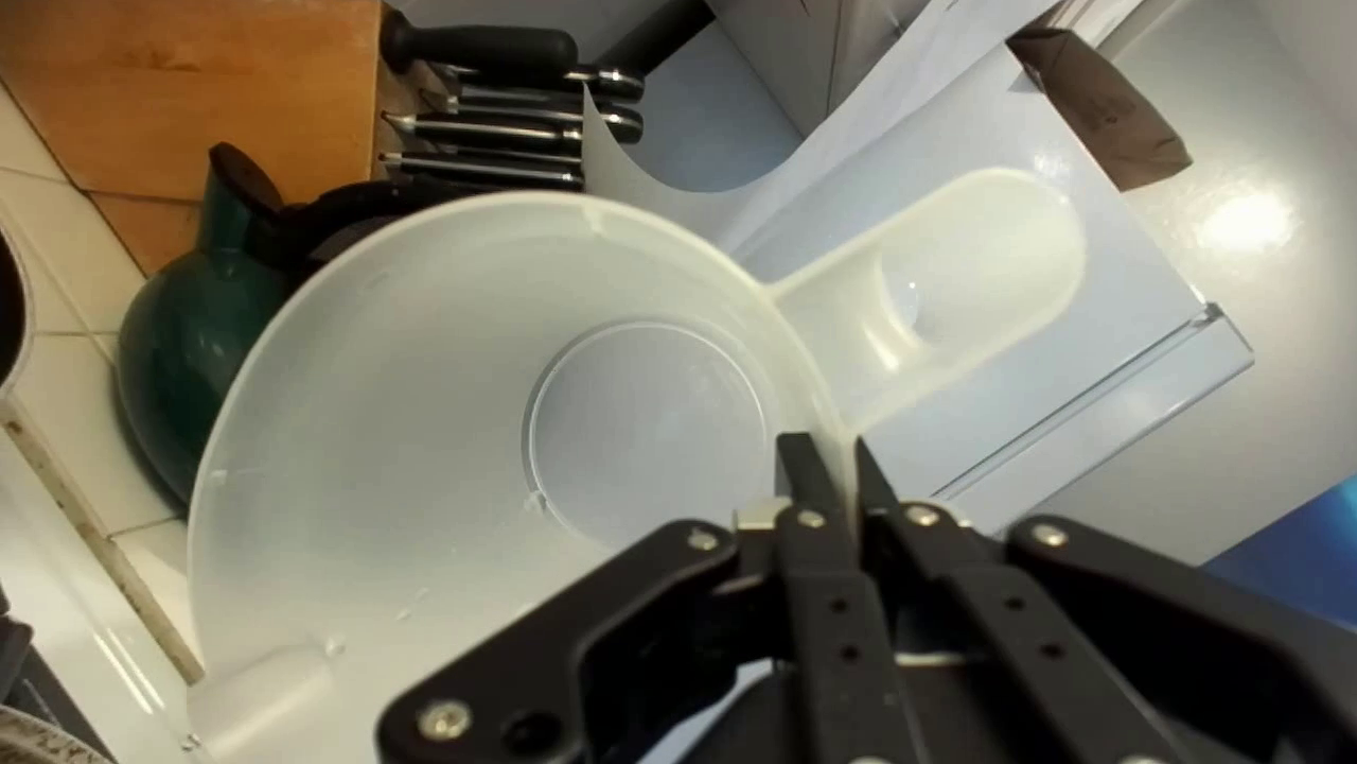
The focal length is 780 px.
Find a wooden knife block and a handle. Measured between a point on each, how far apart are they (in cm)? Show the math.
Wooden knife block: pixel (143, 77), depth ≈ 46.6 cm
Handle: pixel (515, 51), depth ≈ 44.5 cm
Difference in the image plane ≈ 22.8 cm
Depth difference = 46.6 - 44.5 = 2.1 cm
Straight-line distance = √(difference in the image plane² + depth difference²) = √(22.8² + 2.1²) = 22.9 cm
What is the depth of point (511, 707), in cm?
8.7
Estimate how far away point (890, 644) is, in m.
0.09
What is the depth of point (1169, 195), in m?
1.85
